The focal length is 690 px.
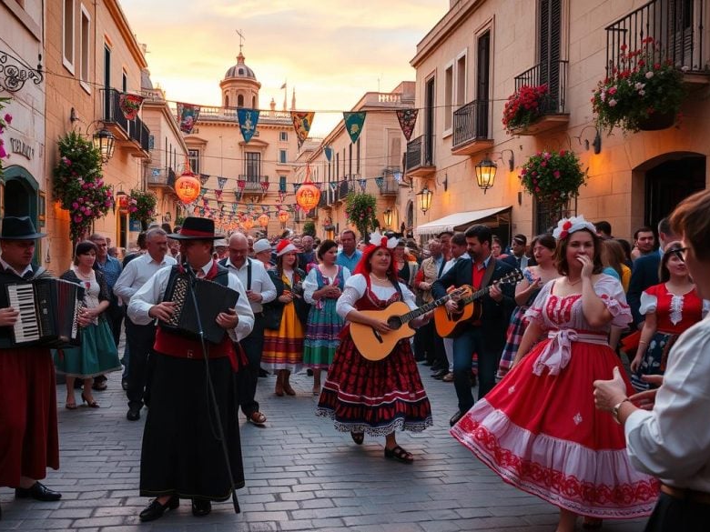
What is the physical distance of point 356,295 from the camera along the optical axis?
20.8ft

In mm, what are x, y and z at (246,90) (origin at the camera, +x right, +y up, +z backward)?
(-12264, 19784, -76937)

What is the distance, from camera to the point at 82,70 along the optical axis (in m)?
16.1

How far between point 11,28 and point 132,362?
21.5ft

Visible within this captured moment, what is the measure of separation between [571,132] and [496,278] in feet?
28.1

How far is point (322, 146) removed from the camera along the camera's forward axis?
48140 millimetres

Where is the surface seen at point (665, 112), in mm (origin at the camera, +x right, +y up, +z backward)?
(4577, 2272, -10485)

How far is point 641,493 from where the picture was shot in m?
4.16

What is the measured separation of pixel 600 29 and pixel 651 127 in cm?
334

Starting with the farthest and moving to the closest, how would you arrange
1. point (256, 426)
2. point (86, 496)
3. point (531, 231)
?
1. point (531, 231)
2. point (256, 426)
3. point (86, 496)

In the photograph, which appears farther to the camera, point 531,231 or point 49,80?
point 531,231

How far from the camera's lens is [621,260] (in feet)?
21.1

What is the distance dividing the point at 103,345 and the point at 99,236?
2.44 meters

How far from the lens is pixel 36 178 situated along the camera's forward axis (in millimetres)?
12362

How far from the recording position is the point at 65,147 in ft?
44.9

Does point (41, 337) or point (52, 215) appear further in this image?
point (52, 215)

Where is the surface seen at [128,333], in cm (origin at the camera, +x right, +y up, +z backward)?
(-269, -80, -805)

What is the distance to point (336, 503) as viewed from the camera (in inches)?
197

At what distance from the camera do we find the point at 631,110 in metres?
10.7

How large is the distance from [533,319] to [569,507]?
1344mm

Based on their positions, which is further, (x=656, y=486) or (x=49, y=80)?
(x=49, y=80)

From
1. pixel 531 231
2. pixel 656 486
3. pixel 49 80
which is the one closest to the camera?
pixel 656 486

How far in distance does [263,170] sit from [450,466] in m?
67.7
